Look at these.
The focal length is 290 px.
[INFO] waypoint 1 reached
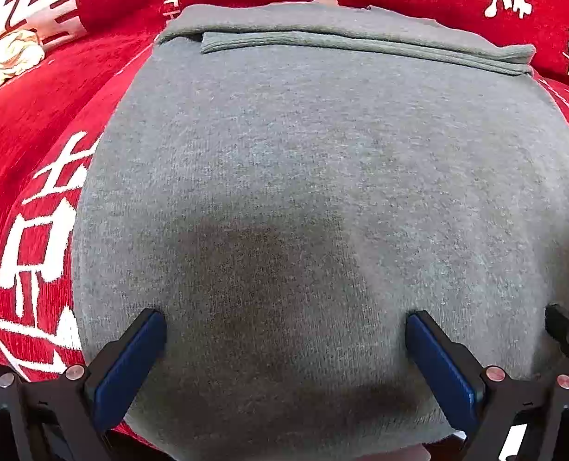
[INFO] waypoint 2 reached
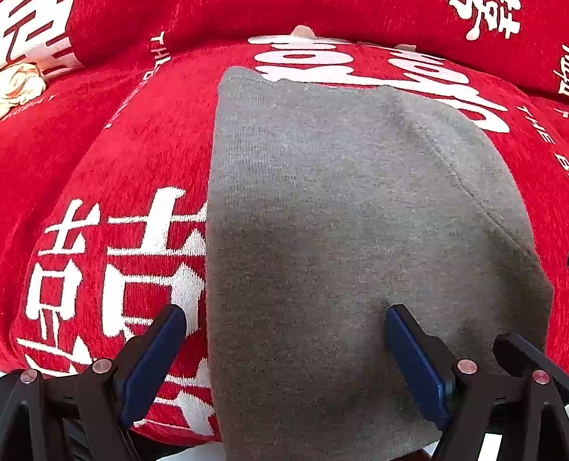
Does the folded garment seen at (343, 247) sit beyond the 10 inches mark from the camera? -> No
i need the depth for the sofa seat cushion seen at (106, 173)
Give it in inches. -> 9.1 inches
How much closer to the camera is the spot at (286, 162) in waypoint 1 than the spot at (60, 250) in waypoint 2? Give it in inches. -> 2.6 inches
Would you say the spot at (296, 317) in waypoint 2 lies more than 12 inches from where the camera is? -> No
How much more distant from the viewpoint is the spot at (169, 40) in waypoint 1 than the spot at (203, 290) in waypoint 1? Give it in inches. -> 3.6 inches
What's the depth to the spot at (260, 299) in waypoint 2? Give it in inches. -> 4.9 inches
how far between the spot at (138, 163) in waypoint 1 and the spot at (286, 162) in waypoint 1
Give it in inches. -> 3.0 inches
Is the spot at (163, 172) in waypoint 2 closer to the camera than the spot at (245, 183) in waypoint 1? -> No
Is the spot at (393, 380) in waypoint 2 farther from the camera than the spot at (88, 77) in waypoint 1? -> No
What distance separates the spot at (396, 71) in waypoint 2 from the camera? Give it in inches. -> 13.2 inches
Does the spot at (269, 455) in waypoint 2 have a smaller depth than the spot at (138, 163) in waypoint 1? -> Yes
